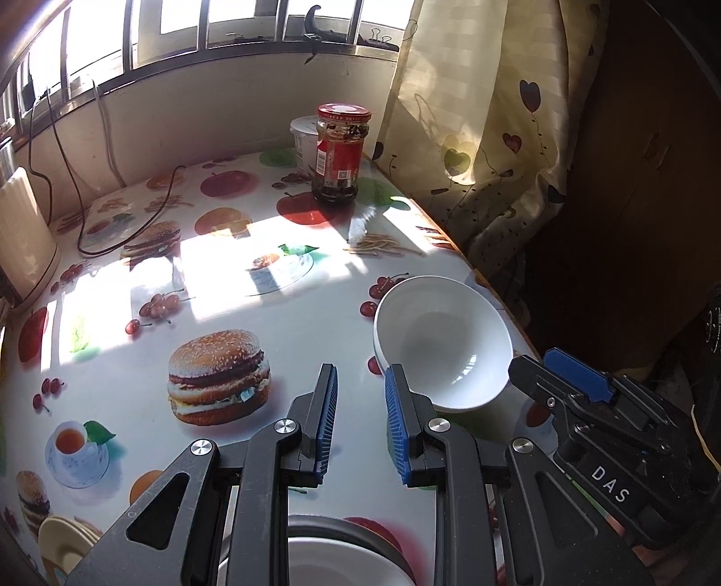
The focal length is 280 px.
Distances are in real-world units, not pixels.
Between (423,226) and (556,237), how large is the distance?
595mm

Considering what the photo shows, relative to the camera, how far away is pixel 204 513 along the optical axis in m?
0.044

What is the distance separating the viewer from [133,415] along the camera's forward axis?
16.2 centimetres

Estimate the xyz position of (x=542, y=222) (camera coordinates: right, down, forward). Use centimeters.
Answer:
(37.6, -16.2, 45.5)

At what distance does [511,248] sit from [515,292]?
20.8 centimetres

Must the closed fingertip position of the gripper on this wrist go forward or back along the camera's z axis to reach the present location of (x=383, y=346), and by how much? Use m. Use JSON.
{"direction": "forward", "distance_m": 0.058}

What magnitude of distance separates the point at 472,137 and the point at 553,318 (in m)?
0.659

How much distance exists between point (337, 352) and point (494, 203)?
1.527ft

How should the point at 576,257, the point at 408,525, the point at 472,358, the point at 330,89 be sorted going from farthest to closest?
1. the point at 576,257
2. the point at 330,89
3. the point at 472,358
4. the point at 408,525

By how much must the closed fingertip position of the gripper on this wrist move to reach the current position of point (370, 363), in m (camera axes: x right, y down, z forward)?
(0.011, 0.018, 0.103)

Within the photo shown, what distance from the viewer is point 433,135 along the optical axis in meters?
0.418

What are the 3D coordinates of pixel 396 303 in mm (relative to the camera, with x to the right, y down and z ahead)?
(29, 1, 208)

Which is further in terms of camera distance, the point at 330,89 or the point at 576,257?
the point at 576,257

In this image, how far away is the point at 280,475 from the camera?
0.202ft

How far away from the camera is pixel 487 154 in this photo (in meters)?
0.439

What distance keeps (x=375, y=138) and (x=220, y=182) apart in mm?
321

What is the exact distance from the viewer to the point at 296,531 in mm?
121

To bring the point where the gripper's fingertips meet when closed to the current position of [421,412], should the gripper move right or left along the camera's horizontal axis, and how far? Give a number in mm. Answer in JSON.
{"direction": "right", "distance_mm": 22}

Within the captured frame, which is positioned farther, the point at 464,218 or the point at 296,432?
the point at 464,218

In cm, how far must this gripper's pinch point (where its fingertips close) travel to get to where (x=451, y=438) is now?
6.6

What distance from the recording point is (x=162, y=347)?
206 mm

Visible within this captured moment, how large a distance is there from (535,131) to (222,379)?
2.047 ft

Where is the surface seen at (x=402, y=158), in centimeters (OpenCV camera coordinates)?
(8.4, -27.3, 47.2)

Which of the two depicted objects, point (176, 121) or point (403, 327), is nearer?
point (403, 327)

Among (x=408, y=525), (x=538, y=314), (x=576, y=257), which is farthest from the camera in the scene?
(x=538, y=314)

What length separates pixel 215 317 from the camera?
0.235m

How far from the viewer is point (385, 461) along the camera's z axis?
185 millimetres
